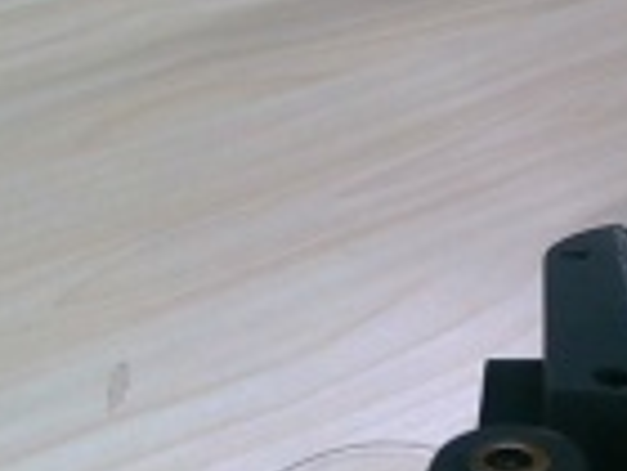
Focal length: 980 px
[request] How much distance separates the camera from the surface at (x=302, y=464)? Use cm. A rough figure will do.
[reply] 29 centimetres
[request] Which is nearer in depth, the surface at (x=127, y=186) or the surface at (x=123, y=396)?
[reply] the surface at (x=123, y=396)
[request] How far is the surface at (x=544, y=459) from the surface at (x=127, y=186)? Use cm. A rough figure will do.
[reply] 32 centimetres
